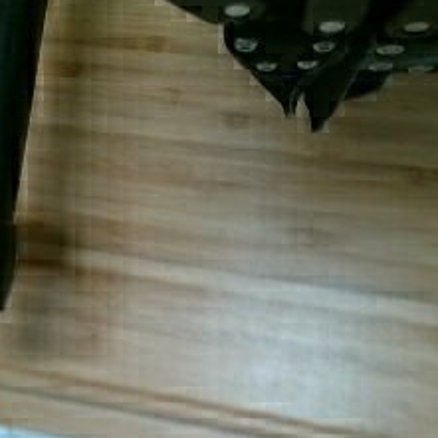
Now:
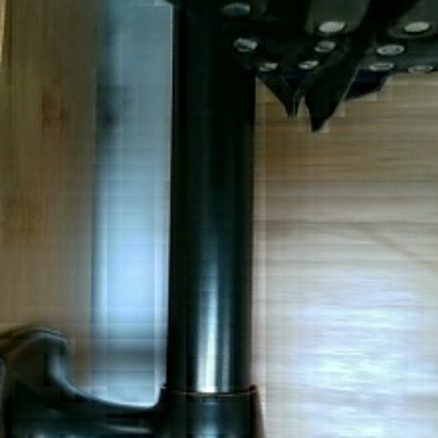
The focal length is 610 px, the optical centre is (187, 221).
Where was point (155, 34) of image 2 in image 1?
out of view
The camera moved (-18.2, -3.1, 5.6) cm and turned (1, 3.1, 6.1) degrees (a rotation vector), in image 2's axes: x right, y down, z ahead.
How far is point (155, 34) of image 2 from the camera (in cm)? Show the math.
Match in image 1: out of view, so can't triangulate
Depth ≈ 23.5 cm
